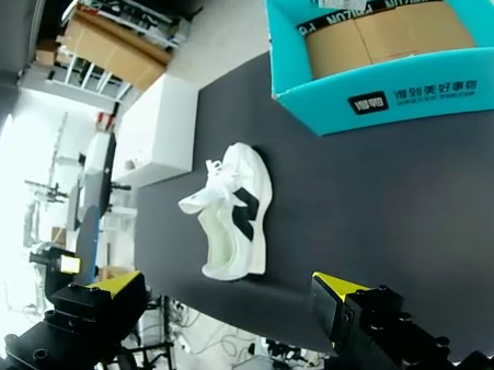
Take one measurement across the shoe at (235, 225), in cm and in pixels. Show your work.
True size ≈ 24.5 cm
Opposite edges: (214, 161), (251, 273)
Size in the image = √((251 - 214)² + (273 - 161)²) = 118 px
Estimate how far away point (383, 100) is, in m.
0.257
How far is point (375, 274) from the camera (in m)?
0.301
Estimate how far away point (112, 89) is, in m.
4.572
